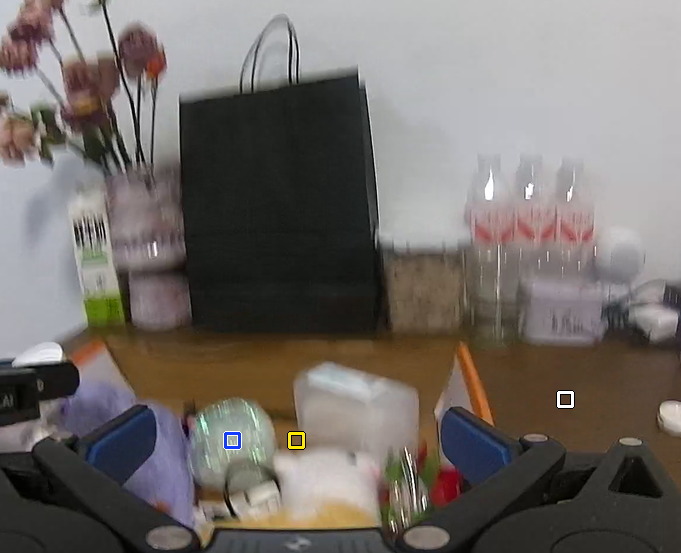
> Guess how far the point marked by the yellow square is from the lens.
33.9 cm.
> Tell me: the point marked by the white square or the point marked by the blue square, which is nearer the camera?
The point marked by the blue square.
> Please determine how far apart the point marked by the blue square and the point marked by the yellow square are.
Straight line: 9.4 cm.
